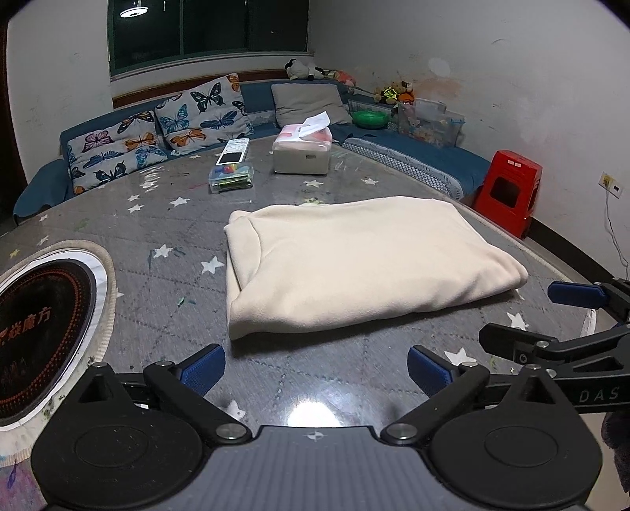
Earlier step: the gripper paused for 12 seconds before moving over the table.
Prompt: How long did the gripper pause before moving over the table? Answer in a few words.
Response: 12 seconds

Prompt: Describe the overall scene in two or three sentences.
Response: A robot gripper with blue-tipped jaws faces a table with a star-patterned grey cover, where a soft cream item lies in the middle near a tissue box. Behind the table is a blue sofa with butterfly-print cushions and some toys. A red stool stands near the white wall on the right.

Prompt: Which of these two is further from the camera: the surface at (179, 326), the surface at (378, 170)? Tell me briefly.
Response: Probably the surface at (378, 170).

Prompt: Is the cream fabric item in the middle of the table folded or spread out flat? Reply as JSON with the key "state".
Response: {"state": "folded"}

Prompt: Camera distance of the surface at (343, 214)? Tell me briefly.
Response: Depth: 0.300 metres.

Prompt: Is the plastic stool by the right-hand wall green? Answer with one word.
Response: No

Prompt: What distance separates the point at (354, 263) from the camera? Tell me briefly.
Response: Close to 0.236 metres.

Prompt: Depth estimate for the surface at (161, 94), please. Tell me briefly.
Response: 1.632 metres.

